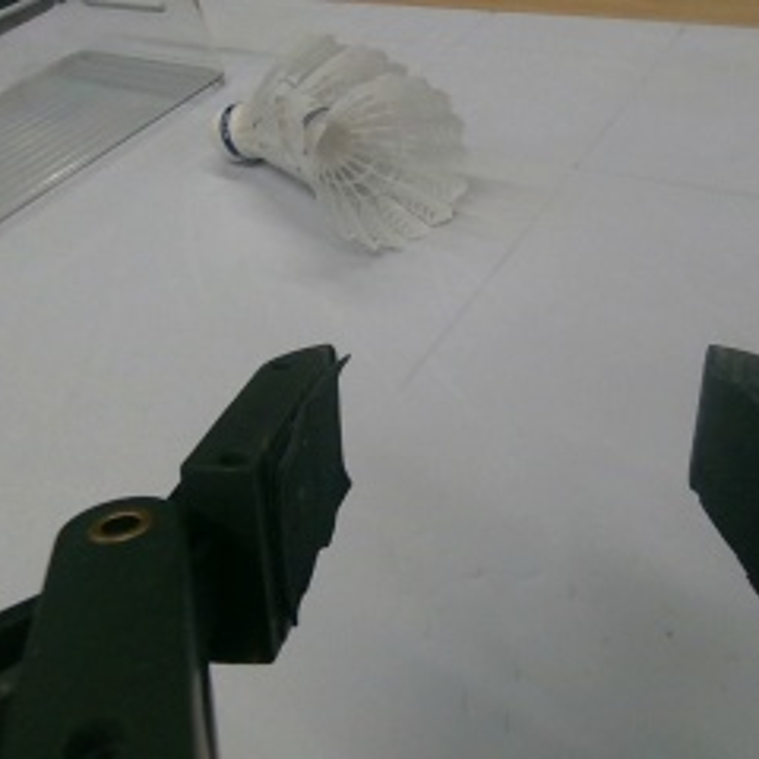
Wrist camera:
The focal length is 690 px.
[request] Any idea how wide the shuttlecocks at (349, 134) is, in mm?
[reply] 59 millimeters
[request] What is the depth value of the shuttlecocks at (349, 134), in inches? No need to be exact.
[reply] 10 inches
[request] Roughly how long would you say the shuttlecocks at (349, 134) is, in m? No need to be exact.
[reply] 0.09 meters
